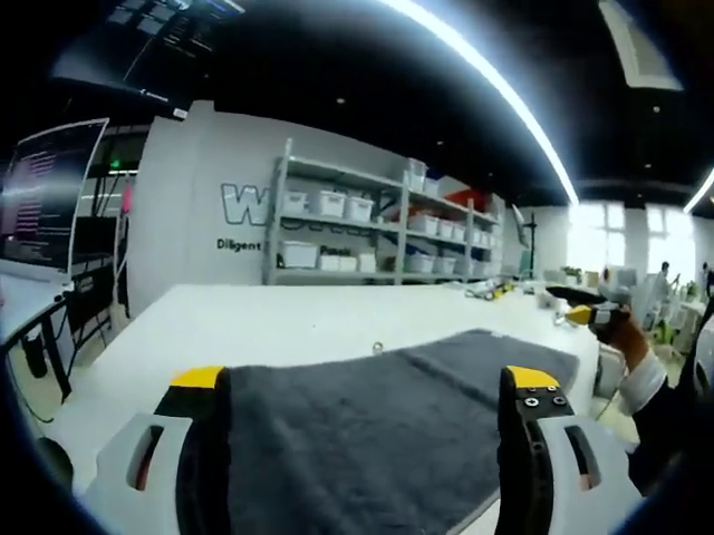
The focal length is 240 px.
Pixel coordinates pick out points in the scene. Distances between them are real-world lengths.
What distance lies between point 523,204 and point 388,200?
3964 mm

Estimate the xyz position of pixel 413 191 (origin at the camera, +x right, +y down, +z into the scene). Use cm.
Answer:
(66.6, -96.8, 288.0)

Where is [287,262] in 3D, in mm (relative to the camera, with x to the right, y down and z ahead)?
(-772, -44, 2390)

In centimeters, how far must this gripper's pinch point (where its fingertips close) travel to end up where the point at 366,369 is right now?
27.0

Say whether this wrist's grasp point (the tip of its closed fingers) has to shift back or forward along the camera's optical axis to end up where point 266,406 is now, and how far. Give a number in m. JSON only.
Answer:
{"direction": "forward", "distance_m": 0.111}

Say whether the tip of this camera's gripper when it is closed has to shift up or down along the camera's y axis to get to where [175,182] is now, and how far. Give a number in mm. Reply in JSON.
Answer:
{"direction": "up", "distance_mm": 917}

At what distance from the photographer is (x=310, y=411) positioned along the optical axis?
239mm

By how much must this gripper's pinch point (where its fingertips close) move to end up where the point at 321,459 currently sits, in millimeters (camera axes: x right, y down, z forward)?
(-34, 129, 40)

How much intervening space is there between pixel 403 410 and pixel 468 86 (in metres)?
2.86

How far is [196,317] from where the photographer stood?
1.643 ft

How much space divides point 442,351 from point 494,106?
299.3 centimetres

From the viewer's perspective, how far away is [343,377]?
1.089ft

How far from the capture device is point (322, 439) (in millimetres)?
194

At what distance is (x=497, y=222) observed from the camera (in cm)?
422.5

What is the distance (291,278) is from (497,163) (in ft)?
12.55

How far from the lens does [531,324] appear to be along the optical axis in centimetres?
64.6

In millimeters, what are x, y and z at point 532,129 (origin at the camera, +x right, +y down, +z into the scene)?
(1991, -1590, 1859)

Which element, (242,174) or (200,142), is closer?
(200,142)

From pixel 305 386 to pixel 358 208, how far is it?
2309 mm

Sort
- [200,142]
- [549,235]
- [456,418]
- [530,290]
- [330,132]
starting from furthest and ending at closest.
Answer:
[549,235]
[330,132]
[200,142]
[530,290]
[456,418]

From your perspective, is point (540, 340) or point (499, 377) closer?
point (499, 377)

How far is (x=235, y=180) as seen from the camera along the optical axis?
2311 millimetres

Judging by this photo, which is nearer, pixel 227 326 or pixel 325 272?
pixel 227 326

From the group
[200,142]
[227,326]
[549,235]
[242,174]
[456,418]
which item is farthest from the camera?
[549,235]

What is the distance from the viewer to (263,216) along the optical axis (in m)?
2.54

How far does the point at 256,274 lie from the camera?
8.376 feet

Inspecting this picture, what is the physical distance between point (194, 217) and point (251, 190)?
742mm
